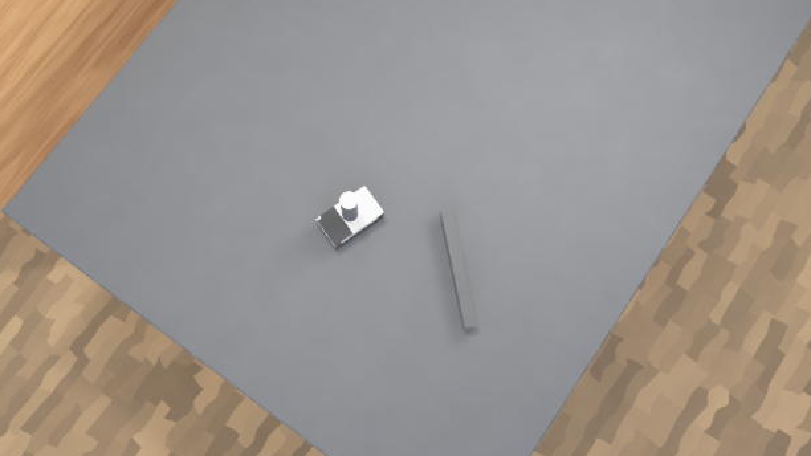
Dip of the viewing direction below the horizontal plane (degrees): 76
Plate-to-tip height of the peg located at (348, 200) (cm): 5
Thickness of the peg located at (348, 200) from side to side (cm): 2
